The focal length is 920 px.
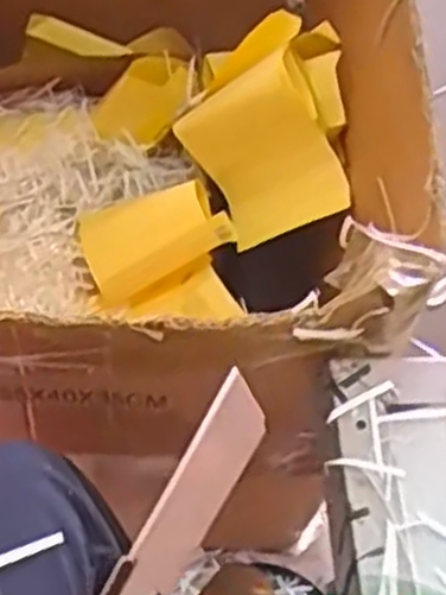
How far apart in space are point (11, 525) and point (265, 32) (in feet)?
1.76

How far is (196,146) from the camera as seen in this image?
0.85m

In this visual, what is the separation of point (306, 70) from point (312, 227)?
0.14 meters

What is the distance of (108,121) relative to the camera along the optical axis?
3.043ft

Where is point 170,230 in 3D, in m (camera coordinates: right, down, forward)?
(-0.045, -0.056, 0.773)

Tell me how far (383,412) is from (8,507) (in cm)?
23.5

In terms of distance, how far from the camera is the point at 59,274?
2.760 feet

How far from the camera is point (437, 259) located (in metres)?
0.57

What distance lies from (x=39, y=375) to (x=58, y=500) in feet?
0.43

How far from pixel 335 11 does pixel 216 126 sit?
15.8cm

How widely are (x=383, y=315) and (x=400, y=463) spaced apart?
0.09 metres

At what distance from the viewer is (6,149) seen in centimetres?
90.1

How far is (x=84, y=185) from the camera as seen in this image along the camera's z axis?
0.89 metres

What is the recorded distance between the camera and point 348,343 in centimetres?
59.8

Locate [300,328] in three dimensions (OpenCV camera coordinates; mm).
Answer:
(45, 18, 551)

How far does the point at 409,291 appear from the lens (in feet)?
1.84

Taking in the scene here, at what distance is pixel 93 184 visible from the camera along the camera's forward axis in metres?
0.90

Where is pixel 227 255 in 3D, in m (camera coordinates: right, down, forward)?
(0.003, -0.039, 0.864)
